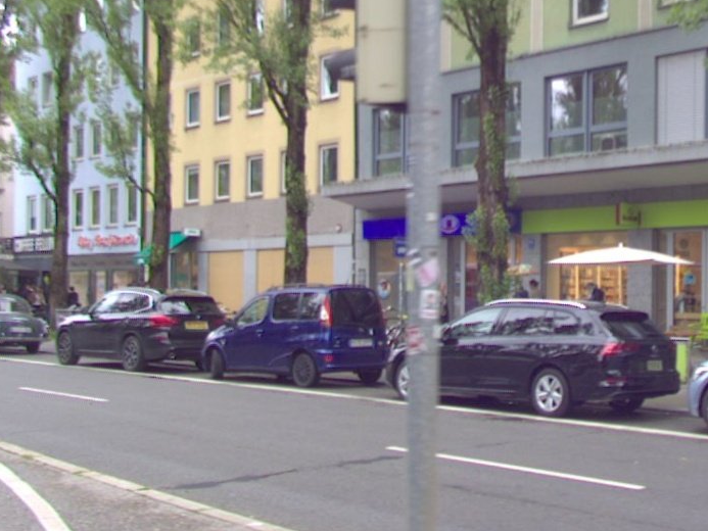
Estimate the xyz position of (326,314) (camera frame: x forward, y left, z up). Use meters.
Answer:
(16.95, 0.40, -0.78)

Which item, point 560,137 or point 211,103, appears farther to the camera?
point 211,103

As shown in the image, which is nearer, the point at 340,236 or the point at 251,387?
the point at 251,387

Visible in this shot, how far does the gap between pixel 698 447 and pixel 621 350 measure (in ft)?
7.01

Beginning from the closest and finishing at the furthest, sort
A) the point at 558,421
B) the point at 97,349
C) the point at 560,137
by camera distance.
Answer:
the point at 558,421
the point at 97,349
the point at 560,137

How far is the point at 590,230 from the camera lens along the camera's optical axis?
25.8m

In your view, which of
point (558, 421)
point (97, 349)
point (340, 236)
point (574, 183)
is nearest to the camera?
point (558, 421)

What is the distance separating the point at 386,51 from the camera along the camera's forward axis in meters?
3.95

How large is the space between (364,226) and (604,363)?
2091cm

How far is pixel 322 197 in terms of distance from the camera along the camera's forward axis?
3508 cm

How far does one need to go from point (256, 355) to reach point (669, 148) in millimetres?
10228

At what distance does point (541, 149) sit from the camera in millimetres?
27159

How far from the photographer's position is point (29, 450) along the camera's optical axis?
1030cm

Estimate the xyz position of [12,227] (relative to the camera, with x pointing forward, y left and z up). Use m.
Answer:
(65.26, 20.28, 2.23)

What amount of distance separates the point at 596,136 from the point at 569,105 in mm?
2680

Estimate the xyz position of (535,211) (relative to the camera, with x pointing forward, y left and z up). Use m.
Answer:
(27.22, -4.97, 1.41)

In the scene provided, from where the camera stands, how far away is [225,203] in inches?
1574

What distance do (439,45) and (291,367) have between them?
13.9m

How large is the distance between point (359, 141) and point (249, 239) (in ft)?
23.3

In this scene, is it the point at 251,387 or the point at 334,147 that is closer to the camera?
the point at 251,387

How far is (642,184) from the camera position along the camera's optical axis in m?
24.0

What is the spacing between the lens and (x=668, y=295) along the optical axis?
79.0 feet

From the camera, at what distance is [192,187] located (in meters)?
42.6
